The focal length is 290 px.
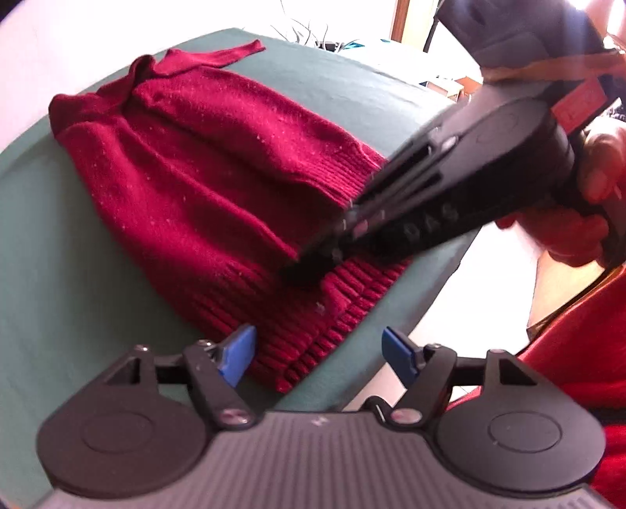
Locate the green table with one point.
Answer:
[59, 243]

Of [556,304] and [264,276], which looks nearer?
[264,276]

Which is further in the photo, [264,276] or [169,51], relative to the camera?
[169,51]

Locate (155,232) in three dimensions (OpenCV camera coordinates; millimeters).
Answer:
(-116, -20, 180)

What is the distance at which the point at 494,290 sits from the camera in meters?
1.067

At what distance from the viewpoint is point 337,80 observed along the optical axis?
36.2 centimetres

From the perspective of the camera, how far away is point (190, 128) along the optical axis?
0.849 ft

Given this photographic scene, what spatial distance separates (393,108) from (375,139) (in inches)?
3.56

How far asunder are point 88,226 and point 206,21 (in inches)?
28.51

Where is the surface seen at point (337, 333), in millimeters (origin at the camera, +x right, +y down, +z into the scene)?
(9, 42, 165)

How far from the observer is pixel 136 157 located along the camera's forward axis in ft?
0.753

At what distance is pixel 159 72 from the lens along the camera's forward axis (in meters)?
0.330

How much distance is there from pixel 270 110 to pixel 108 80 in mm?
487

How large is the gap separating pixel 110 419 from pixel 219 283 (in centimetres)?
11.7

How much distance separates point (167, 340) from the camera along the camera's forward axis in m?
0.157

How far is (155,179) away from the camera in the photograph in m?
0.213

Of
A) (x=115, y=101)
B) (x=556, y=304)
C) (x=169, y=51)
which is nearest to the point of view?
(x=115, y=101)

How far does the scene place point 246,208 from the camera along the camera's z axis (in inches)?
8.17

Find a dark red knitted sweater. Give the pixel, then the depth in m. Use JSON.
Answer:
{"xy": [204, 157], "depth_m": 0.242}
